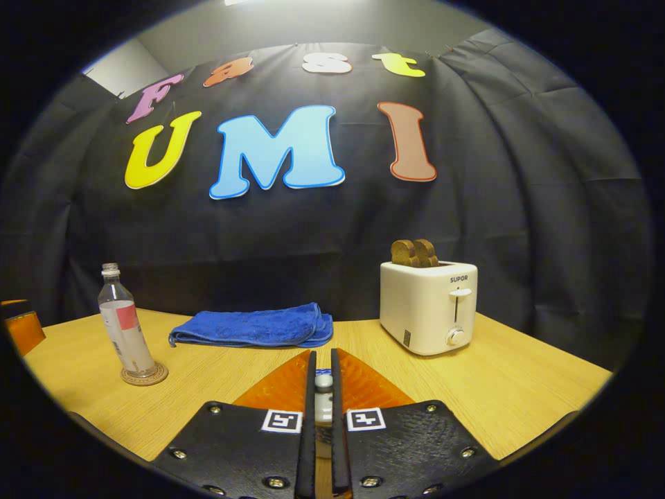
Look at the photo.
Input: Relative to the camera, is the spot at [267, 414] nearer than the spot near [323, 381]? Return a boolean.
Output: true
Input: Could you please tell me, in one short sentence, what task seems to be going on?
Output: The gripper seems to be picking up or holding a small object with a white and blue top above the table.
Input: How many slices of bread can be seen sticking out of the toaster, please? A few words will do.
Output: Two slices
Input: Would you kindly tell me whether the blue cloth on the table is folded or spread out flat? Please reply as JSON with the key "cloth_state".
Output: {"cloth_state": "folded"}
